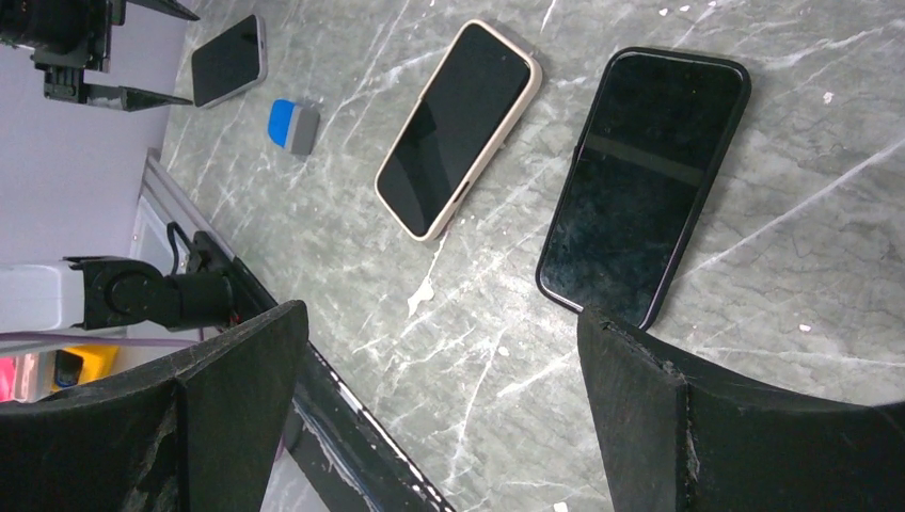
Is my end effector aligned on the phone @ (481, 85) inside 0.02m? no
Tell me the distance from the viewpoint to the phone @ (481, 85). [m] 0.311m
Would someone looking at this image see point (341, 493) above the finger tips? no
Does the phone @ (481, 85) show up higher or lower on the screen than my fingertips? higher
